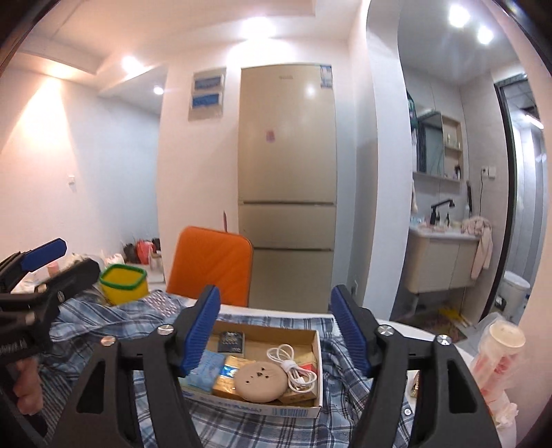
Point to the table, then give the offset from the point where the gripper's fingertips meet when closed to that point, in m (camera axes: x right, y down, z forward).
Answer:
[407,327], offset (0.328, 0.202, 0.285)

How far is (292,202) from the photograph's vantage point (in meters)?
1.088

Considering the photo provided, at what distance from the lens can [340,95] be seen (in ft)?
4.541

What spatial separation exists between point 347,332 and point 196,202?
68.69 inches

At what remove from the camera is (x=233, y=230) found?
5.485ft

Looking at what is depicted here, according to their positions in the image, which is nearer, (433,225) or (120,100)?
(433,225)

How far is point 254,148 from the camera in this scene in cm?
105.0

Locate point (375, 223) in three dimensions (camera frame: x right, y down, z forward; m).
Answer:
(0.578, -0.050, 1.137)

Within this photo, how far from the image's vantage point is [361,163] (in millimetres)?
1378

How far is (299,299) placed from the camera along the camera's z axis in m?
1.192

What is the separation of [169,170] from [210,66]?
103.4cm

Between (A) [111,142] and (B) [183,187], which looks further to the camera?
(A) [111,142]

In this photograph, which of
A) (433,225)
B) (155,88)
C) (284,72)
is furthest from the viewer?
(155,88)

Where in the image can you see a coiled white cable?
(292, 367)

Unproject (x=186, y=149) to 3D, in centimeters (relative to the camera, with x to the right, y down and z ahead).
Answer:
(-75.8, -70.1, 158.6)

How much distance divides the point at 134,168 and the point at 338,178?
286.2 centimetres

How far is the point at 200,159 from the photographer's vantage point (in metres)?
1.590

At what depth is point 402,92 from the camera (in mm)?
938

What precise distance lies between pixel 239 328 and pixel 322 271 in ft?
2.668
